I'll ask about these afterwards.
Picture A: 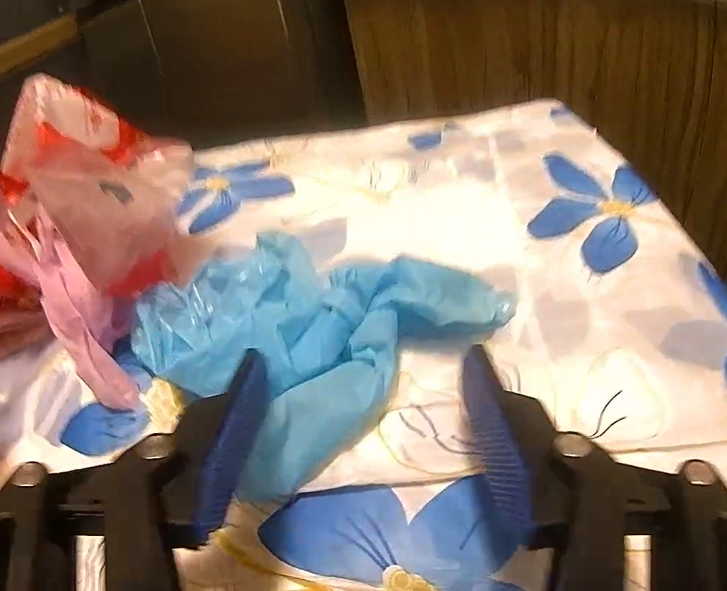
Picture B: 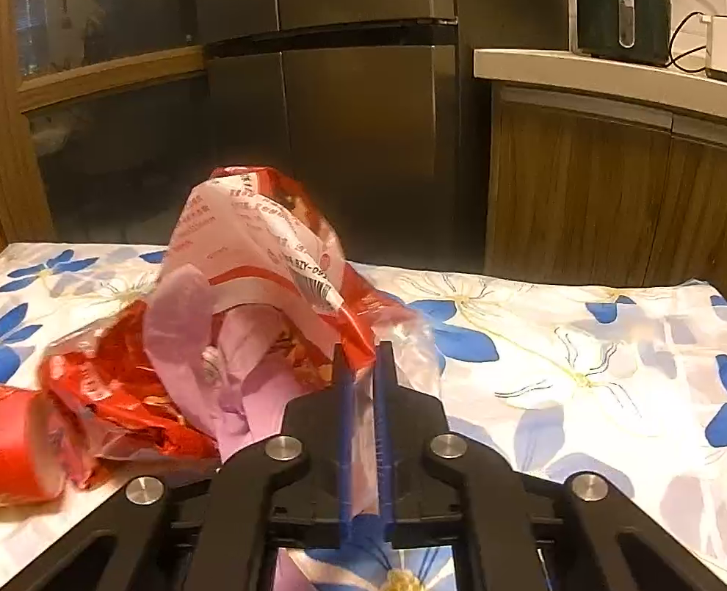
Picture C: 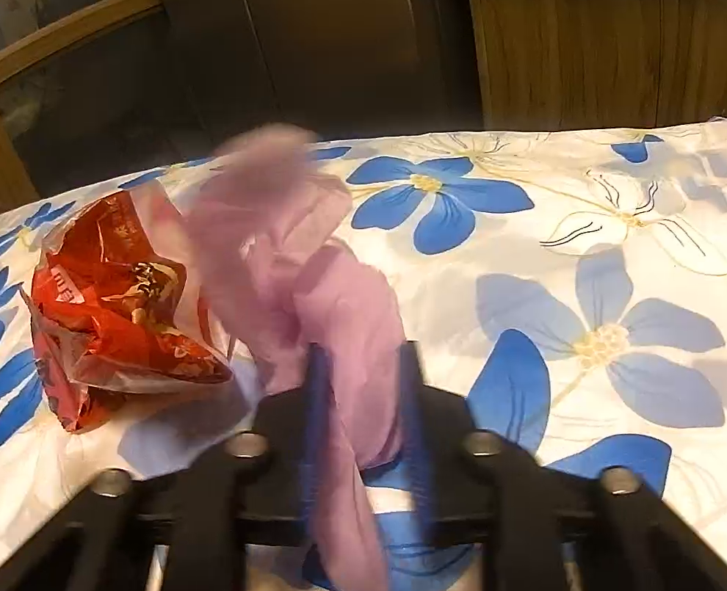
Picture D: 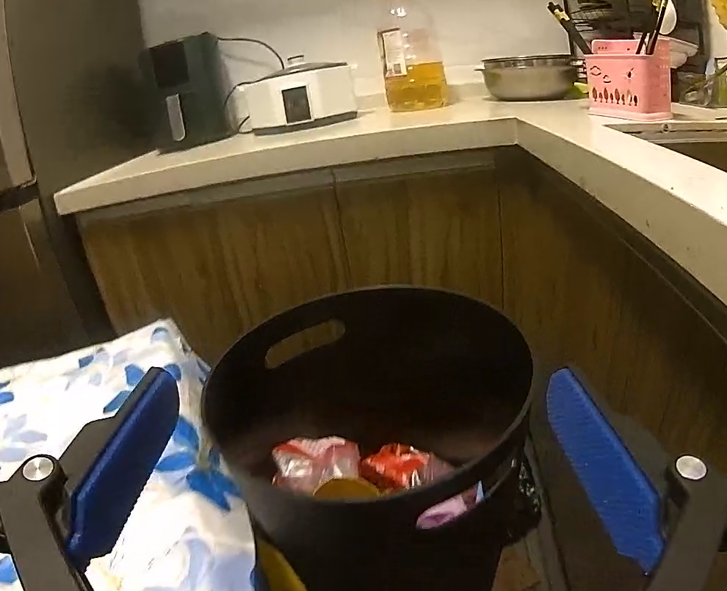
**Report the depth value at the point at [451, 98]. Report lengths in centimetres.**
118.2 cm

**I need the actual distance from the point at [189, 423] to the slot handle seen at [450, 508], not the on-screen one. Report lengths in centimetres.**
27.3 cm

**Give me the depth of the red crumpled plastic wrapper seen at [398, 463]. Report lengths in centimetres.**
35.8 cm

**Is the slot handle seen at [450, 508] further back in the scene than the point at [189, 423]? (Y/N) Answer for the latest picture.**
N

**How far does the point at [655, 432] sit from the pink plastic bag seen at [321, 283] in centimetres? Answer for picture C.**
11.3 cm

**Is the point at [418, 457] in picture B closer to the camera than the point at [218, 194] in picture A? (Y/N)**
Y

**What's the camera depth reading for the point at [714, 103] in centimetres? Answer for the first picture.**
48.2 cm

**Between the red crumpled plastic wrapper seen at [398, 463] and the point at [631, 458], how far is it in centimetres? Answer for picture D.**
30.3 cm

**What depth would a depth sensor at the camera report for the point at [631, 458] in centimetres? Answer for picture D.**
7.5 cm

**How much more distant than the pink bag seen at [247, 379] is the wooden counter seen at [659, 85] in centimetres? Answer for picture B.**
33.4 cm

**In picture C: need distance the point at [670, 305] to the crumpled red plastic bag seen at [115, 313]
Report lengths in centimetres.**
20.1 cm

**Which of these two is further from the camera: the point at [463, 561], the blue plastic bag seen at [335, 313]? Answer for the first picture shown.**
the blue plastic bag seen at [335, 313]

